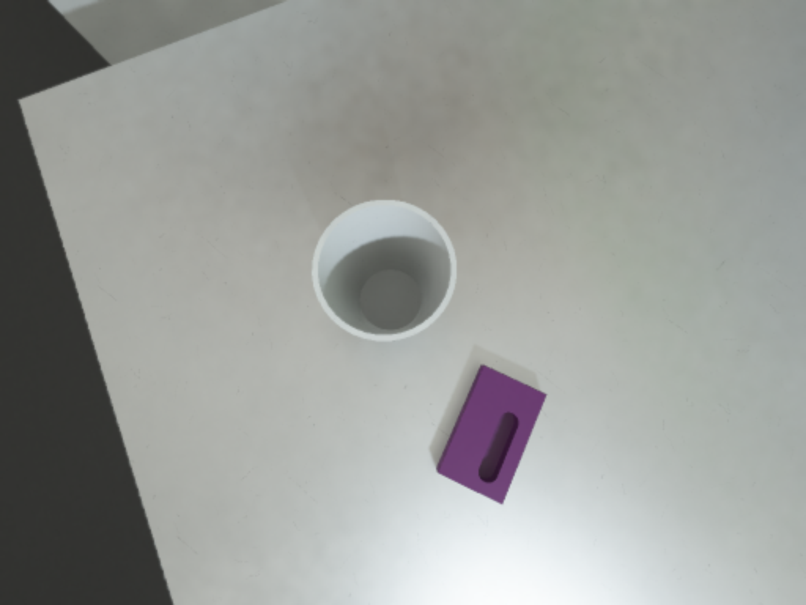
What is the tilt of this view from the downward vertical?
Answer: 9°
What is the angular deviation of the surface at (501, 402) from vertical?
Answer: 90°
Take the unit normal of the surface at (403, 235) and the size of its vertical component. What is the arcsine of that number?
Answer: 7°
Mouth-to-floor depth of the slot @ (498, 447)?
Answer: 1.2 centimeters
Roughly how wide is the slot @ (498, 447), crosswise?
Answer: 1.4 centimeters
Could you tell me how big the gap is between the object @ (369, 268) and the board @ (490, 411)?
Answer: 5.5 centimeters
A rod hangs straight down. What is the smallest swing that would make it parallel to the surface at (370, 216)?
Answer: 7°
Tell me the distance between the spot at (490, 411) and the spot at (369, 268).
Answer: 13.2 centimeters
